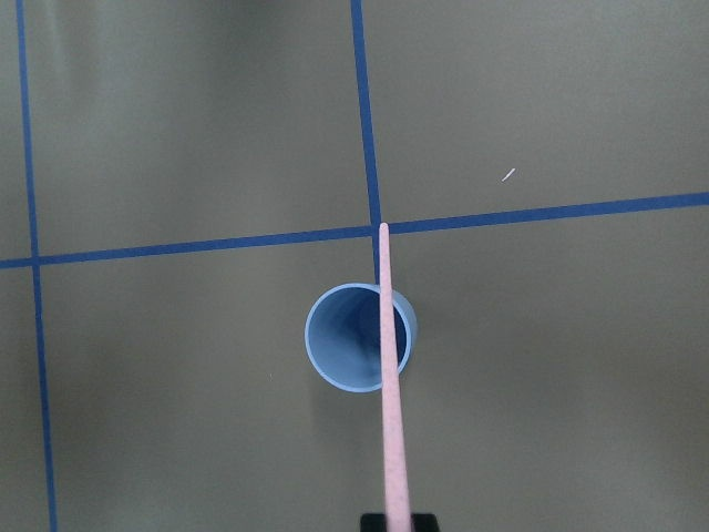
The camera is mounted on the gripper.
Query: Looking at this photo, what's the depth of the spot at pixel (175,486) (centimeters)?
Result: Around 53.4cm.
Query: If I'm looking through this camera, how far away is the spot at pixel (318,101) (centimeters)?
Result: Around 48.6cm.
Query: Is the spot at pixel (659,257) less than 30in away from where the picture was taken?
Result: Yep.
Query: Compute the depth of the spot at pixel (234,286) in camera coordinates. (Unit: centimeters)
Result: Around 51.3cm.
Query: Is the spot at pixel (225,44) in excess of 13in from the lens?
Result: Yep.
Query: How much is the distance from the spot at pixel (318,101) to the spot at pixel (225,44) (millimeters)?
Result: Around 118mm.
